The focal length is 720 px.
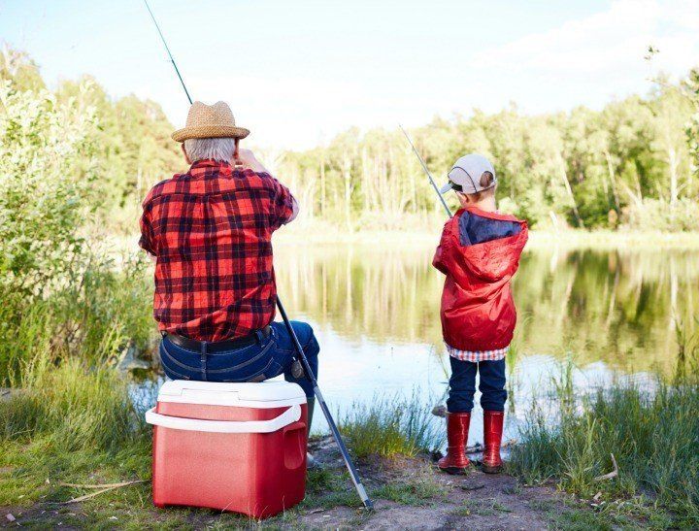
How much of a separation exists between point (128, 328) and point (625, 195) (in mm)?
36676

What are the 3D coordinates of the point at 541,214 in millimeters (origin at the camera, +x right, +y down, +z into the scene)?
(10944, -2937, 41219)

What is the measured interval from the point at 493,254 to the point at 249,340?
126cm

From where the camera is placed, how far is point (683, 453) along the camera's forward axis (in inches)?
132

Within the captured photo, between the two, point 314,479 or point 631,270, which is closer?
point 314,479

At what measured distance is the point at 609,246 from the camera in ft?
101

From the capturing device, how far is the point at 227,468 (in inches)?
105

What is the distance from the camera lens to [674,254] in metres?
24.0

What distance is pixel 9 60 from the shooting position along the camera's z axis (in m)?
5.79

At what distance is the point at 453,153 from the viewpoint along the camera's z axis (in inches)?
1810

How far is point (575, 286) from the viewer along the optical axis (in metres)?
15.4

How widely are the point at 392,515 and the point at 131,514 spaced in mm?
1017

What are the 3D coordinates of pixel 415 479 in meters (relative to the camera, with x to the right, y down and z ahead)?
(0.30, 0.98, 3.32)

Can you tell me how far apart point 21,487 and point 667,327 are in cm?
948

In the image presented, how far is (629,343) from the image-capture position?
920 centimetres

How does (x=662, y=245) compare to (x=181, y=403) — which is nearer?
(x=181, y=403)

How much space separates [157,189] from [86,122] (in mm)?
3119

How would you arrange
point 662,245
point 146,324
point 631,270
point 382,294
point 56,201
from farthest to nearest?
1. point 662,245
2. point 631,270
3. point 382,294
4. point 146,324
5. point 56,201

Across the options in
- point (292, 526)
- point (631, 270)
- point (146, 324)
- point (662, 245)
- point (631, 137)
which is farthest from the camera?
point (631, 137)

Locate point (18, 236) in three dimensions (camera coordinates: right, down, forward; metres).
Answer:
(-2.26, -0.20, 4.93)

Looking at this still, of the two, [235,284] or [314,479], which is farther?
[314,479]

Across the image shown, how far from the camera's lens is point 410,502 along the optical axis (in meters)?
2.99

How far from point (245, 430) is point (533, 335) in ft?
24.8
